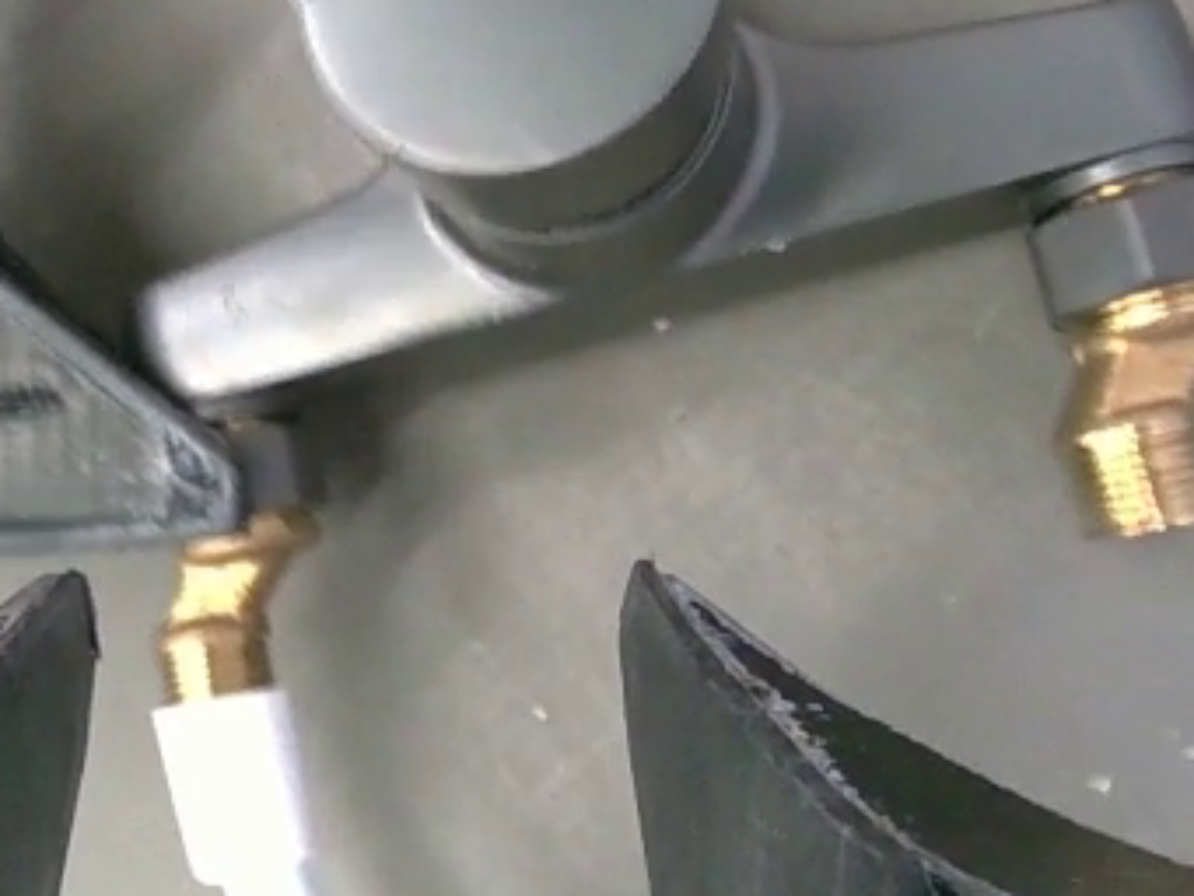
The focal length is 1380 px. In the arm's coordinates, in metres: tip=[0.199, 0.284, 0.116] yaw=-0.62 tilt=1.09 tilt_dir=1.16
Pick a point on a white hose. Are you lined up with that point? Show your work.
White hose: at (229, 750)
Where the gripper would land if it went straight down: (593, 631)
Gap right in the picture ≈ -0.050 m
Gap up in the picture ≈ -0.020 m
Picture right, in the arm's axes = (cos(yaw), sin(yaw)) = (cos(-0.62), sin(-0.62)) = (0.814, -0.581)
Picture up, in the arm's axes = (-sin(yaw), cos(yaw)) = (0.581, 0.814)
Move = gap right × picture right + gap up × picture up = -0.050 × (0.814, -0.581) + (-0.020) × (0.581, 0.814) = (-0.052, 0.013) m
New position = tip + move = (0.199, 0.284) + (-0.052, 0.013) = (0.147, 0.297) m
Distance to move = √((-0.052)² + 0.013²) = 0.054 m
Lined up (within 0.02 m)? 0.054 ≥ 0.02, so no
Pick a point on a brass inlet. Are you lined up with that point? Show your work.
Brass inlet: at (211, 638)
Where the gripper would land if it went straight down: (593, 631)
Gap right in the picture ≈ -0.053 m
Gap up in the picture ≈ -0.002 m
Picture right, in the arm's axes = (cos(yaw), sin(yaw)) = (cos(-0.62), sin(-0.62)) = (0.814, -0.581)
Picture up, in the arm's axes = (-sin(yaw), cos(yaw)) = (0.581, 0.814)
Move = gap right × picture right + gap up × picture up = -0.053 × (0.814, -0.581) + (-0.002) × (0.581, 0.814) = (-0.044, 0.029) m
New position = tip + move = (0.199, 0.284) + (-0.044, 0.029) = (0.155, 0.313) m
Distance to move = √((-0.044)² + 0.029²) = 0.053 m
Lined up (within 0.02 m)? 0.053 ≥ 0.02, so no
